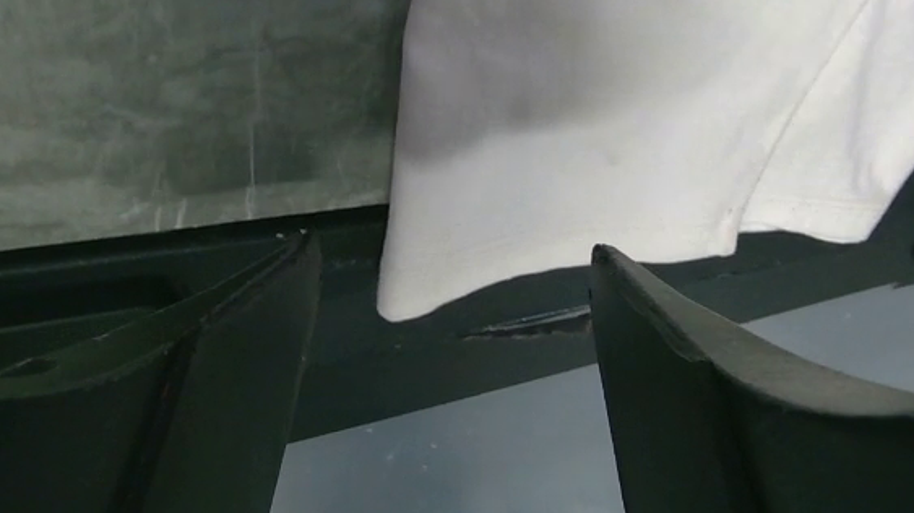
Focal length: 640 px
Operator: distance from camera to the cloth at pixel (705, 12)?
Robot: about 0.177 metres
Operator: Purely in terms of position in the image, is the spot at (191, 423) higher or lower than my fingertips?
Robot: lower
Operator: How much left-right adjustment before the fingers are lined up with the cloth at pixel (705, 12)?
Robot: 0.069 metres to the right
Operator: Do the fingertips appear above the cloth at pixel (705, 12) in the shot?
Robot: no
